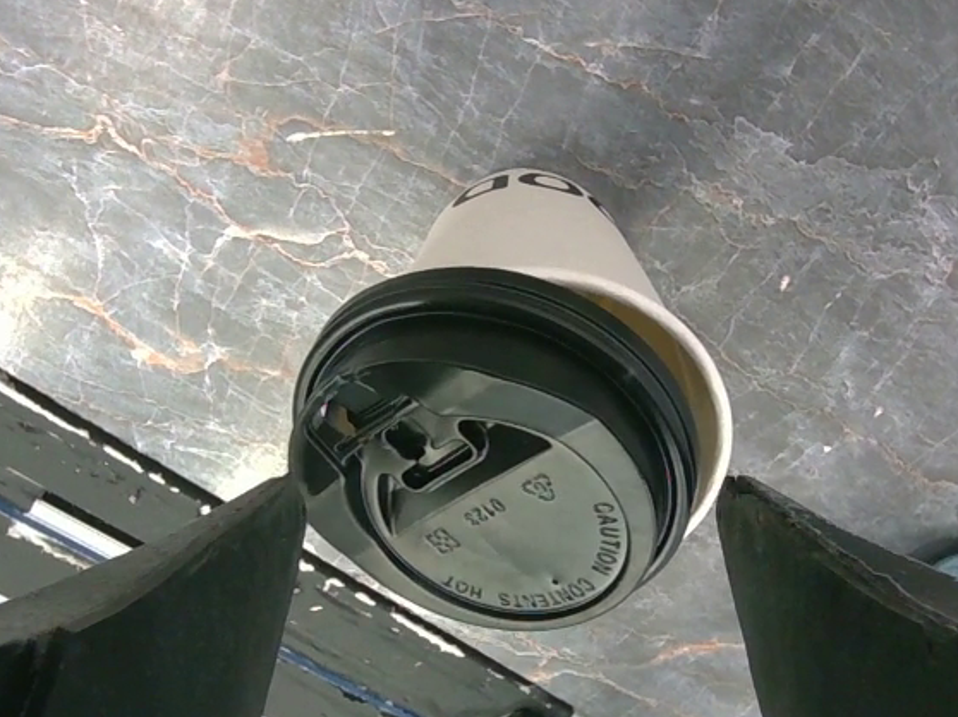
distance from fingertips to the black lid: 1.0 cm.
